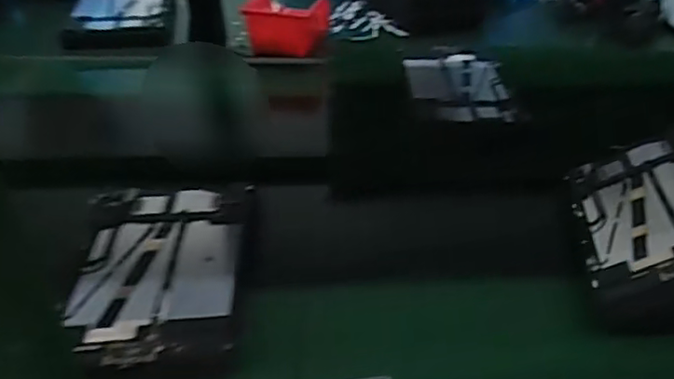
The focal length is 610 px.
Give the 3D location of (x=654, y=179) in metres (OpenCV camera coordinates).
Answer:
(0.327, -0.012, 0.585)

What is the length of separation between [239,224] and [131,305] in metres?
0.131

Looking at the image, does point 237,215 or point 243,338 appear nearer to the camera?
point 243,338

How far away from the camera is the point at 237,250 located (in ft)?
1.918

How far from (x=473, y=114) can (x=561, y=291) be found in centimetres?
29.7

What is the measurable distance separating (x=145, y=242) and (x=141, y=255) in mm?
18

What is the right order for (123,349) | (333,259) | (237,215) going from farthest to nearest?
(333,259) → (237,215) → (123,349)

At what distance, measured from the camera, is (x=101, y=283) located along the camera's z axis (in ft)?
1.839

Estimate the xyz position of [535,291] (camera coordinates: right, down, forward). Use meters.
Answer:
(0.187, 0.096, 0.547)

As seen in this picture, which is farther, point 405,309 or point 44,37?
point 44,37

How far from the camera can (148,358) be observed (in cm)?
48.2

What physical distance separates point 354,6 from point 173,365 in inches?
36.26

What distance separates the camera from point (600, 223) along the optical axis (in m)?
0.578

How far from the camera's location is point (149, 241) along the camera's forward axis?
604 mm

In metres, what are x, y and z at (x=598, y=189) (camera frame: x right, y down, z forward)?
(0.288, -0.001, 0.632)

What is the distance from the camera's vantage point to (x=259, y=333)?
0.519 metres

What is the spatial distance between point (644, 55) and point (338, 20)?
57.1 centimetres

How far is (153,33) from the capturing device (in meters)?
1.085

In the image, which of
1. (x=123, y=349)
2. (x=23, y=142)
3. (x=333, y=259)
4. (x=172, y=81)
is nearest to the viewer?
(x=123, y=349)

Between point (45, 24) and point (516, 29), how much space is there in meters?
0.957

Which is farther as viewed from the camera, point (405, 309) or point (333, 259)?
point (333, 259)

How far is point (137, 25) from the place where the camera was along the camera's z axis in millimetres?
1078

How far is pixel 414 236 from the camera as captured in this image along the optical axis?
734mm
